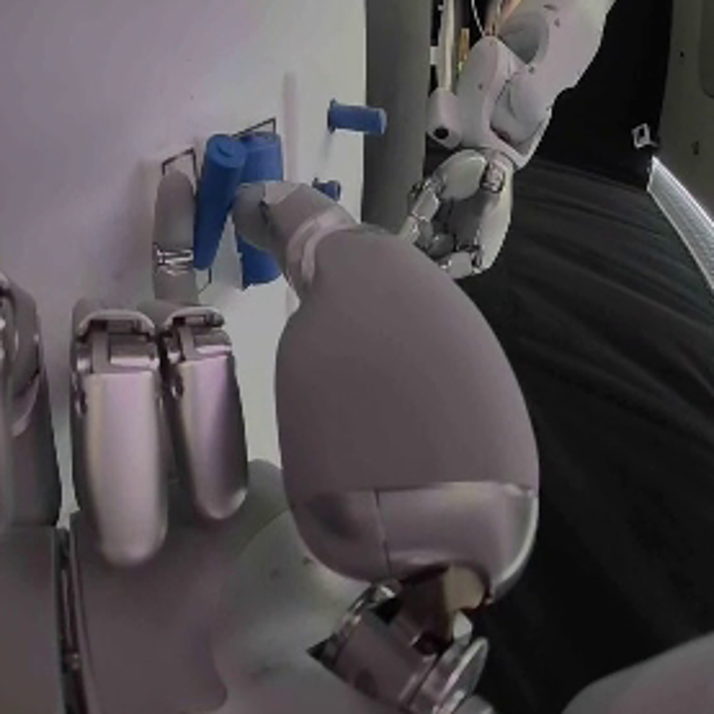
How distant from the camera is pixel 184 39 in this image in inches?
4.28

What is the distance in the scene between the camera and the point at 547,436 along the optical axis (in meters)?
0.864

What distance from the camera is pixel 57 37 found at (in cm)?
6.0

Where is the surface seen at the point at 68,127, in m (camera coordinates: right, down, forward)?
(-0.095, -0.060, 0.076)

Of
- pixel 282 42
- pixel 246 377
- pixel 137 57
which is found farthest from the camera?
pixel 246 377

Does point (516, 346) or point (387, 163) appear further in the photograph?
point (516, 346)

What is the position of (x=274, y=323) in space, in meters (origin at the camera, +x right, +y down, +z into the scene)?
(-0.062, -0.020, 0.256)

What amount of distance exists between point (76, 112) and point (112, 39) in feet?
0.091

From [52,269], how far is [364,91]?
12.68 inches

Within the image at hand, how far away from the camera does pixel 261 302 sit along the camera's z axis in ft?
0.757

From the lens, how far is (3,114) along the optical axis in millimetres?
53

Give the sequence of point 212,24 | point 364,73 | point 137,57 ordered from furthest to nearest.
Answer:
point 364,73, point 212,24, point 137,57

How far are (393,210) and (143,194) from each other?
0.464 m

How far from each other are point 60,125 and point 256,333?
0.170 meters

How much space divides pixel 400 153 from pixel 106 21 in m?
0.492

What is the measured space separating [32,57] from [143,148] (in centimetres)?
5.6

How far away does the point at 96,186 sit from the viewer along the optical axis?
0.095 metres

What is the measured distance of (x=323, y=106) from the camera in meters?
0.231

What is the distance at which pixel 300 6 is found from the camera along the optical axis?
0.178 metres

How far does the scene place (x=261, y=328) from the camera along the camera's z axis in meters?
0.240

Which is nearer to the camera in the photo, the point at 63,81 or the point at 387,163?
the point at 63,81

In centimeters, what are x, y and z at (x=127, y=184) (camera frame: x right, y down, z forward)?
(-8.9, -5.3, 10.7)

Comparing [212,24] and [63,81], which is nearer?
[63,81]
